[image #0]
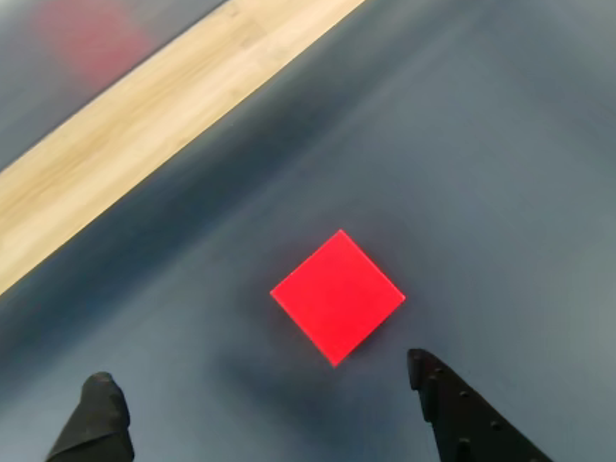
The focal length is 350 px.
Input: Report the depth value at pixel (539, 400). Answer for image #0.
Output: About 133mm.
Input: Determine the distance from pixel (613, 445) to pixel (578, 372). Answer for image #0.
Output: About 32mm.
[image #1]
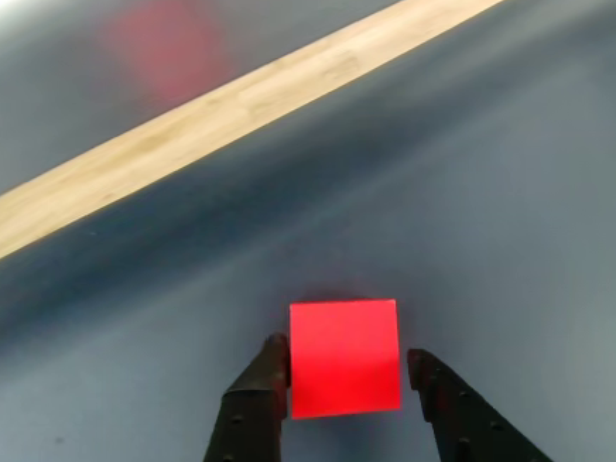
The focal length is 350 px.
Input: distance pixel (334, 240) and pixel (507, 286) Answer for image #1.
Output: About 79mm.
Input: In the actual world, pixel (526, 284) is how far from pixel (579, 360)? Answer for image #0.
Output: About 39mm.
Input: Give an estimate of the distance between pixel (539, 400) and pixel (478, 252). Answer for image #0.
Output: About 67mm.
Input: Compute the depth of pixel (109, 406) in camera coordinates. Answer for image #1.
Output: About 142mm.
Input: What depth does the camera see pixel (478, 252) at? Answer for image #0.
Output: About 149mm.
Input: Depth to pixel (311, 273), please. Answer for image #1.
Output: About 148mm.
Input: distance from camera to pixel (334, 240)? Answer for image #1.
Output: About 150mm.
